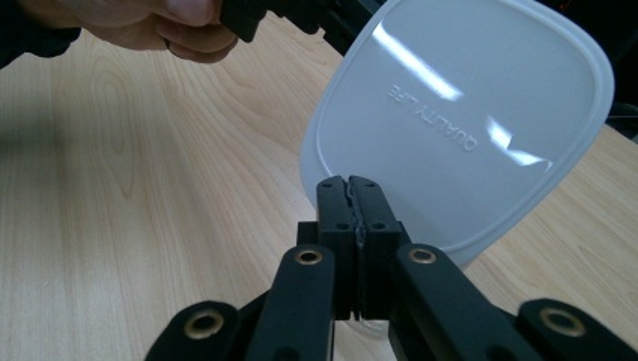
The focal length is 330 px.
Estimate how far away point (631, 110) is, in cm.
156.6
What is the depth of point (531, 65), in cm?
8.7
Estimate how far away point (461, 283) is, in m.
0.061
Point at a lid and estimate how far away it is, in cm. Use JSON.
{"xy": [459, 116], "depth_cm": 9.6}
